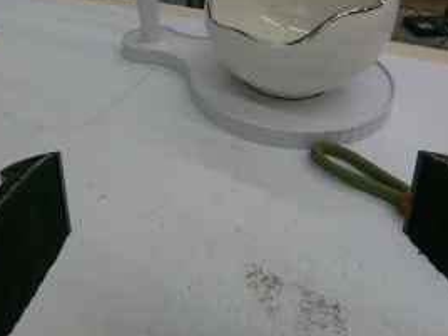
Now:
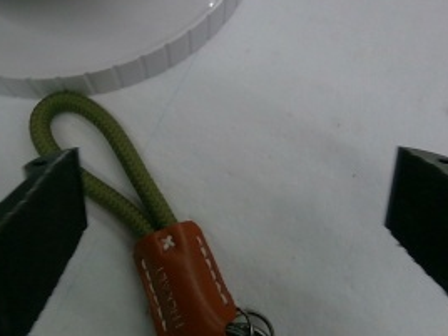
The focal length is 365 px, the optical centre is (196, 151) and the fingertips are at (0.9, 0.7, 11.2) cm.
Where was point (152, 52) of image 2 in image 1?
[361, 125]
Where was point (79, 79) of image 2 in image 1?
[321, 135]
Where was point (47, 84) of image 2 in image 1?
[306, 137]
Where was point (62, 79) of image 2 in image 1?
[314, 133]
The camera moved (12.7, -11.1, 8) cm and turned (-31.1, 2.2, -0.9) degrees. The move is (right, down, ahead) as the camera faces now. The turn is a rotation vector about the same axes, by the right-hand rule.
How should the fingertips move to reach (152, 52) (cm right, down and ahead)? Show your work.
In image 1: (361, 125)
Lens distortion: small
Corrected for the turn = (361, 125) rotated by (31.1, -2.2, 0.9) degrees = (380, -100)
Parallax in x = 380 - 152 = 228 px
Pixels from centre = 380 - 196 = 184 px
Depth = (focal length · move right - pixels from centre · move ahead) / parallax = (365 · 12.7 - 184 · 8) / 228 = (4635.5 - 1472) / 228 = 3163.5 / 228 = 13.9 cm
Right of the camera = (x - centre x) · depth / focal length = (152 - 196) · 13.9 / 365 = -1.7 cm
Down from the camera = (y - centre y) · depth / focal length = (52 - 151) · 13.9 / 365 = -3.8 cm
From the fingertips = (right, down, depth) - fingertips = (-1.7, -3.8, 13.9) - (0.9, 0.7, 11.2) = (-2.6, -4.5, 2.7) cm
Is that point where the fingertips would close? no
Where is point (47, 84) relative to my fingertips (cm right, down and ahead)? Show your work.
In image 1: (306, 137)
Lens distortion: small
Corrected for the turn = (306, 137) rotated by (31.1, -2.2, 0.9) degrees = (312, -85)
Parallax in x = 312 - 47 = 265 px
Pixels from centre = 312 - 196 = 116 px
Depth = (focal length · move right - pixels from centre · move ahead) / parallax = (365 · 12.7 - 116 · 8) / 265 = (4635.5 - 928) / 265 = 3707.5 / 265 = 14.0 cm
Right of the camera = (x - centre x) · depth / focal length = (47 - 196) · 14.0 / 365 = -5.7 cm
Down from the camera = (y - centre y) · depth / focal length = (84 - 151) · 14.0 / 365 = -2.6 cm
From the fingertips = (right, down, depth) - fingertips = (-5.7, -2.6, 14.0) - (0.9, 0.7, 11.2) = (-6.6, -3.3, 2.8) cm
Is that point where the fingertips would close? no
